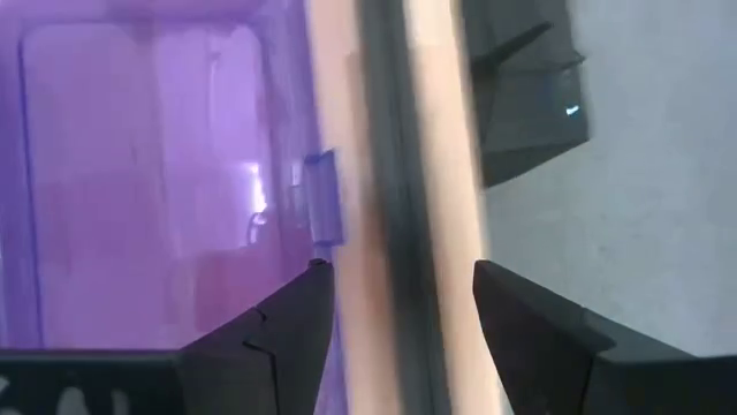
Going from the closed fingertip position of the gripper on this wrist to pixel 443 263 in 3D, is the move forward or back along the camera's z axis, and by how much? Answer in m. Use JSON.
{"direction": "forward", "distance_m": 0.052}

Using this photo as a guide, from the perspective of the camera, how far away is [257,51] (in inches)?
6.98

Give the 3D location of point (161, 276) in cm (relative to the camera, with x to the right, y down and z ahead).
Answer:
(-9.5, 3.1, 17.1)

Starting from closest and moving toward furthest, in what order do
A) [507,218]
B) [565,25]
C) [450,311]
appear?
[450,311] → [565,25] → [507,218]

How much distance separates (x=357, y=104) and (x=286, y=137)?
0.037m

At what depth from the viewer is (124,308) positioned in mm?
169

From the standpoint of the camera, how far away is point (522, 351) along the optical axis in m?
0.079

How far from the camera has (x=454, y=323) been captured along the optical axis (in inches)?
6.32

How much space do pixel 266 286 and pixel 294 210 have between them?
37mm

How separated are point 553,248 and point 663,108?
521mm

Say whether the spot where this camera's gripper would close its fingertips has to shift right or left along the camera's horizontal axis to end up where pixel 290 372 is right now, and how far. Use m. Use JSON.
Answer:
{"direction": "left", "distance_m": 0.024}

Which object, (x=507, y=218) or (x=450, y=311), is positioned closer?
(x=450, y=311)

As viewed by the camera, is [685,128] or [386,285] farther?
[685,128]

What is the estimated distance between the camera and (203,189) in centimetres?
17.3

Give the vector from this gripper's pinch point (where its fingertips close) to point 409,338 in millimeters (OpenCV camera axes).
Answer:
(7, 37, 51)

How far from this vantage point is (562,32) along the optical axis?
53.1 centimetres

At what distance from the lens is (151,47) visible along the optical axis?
176 millimetres

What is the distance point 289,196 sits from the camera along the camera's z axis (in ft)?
0.571

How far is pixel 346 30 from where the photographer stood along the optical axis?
17.9cm

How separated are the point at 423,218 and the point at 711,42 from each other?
1.418m

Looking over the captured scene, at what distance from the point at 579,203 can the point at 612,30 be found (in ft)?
1.683

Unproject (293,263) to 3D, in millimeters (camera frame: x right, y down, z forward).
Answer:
(-35, 25, 173)

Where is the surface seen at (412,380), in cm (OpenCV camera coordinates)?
(1.9, 7.3, 16.0)

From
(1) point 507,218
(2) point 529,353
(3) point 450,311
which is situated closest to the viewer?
(2) point 529,353

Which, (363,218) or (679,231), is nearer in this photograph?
(363,218)

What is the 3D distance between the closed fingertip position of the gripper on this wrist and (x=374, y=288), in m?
0.067

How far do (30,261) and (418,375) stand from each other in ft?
0.598
